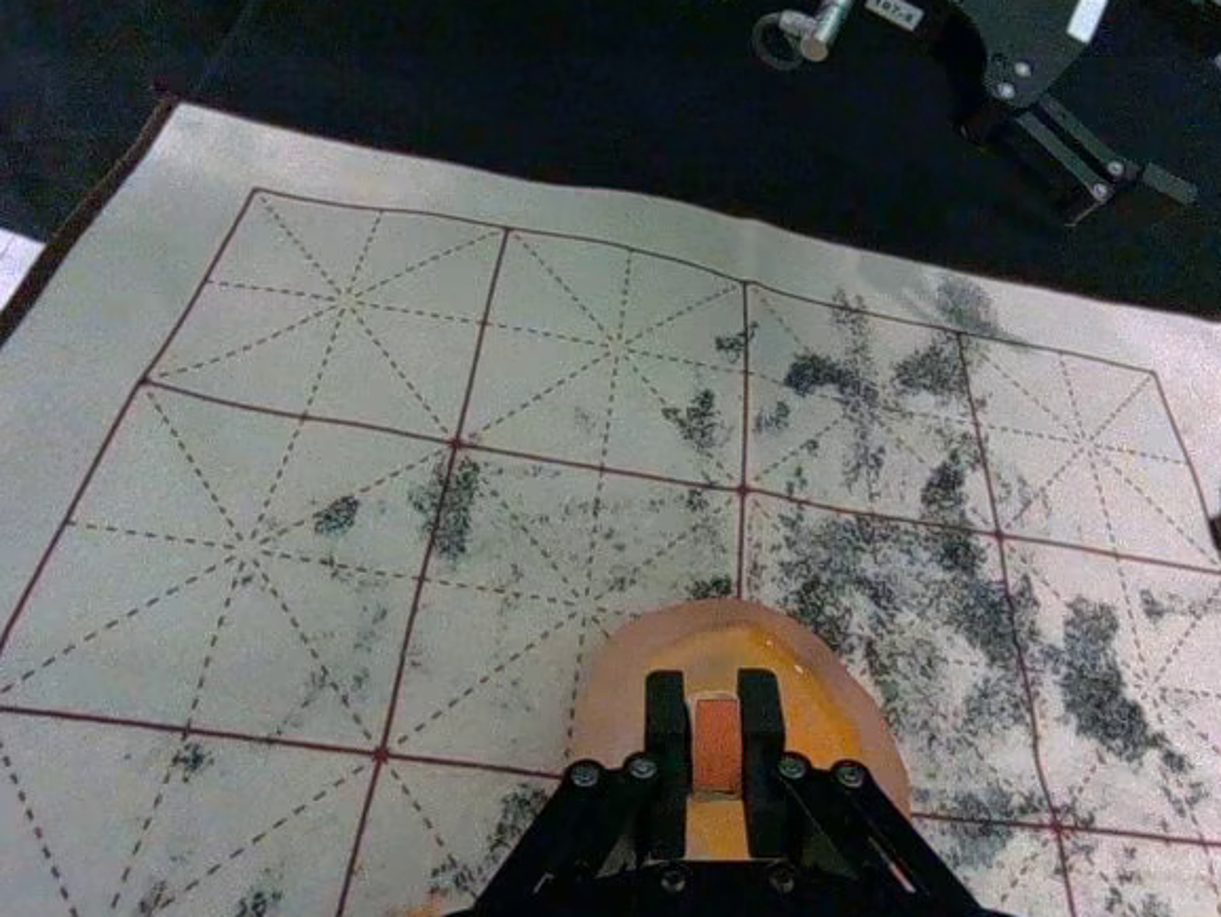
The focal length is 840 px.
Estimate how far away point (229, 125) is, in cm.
34.0
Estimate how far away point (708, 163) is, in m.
0.39
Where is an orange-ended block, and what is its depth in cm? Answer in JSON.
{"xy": [715, 744], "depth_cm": 15.3}
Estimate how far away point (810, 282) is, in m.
0.36
